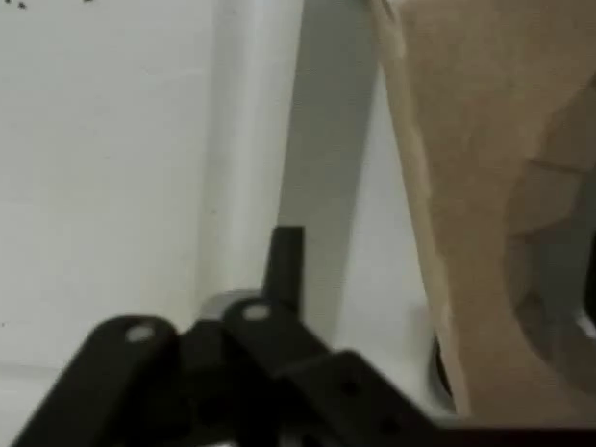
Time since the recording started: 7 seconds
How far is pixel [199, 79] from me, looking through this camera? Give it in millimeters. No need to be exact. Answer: 178 mm from the camera.
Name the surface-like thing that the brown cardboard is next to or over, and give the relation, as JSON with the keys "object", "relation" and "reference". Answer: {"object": "brown cardboard", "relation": "over", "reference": "white surface"}
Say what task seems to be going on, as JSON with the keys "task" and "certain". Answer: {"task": "unclear; a gripper is held over a pale surface near a brown cardboard object", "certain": false}
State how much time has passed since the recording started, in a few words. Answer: 7 seconds
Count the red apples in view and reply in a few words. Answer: None, zero red apples.
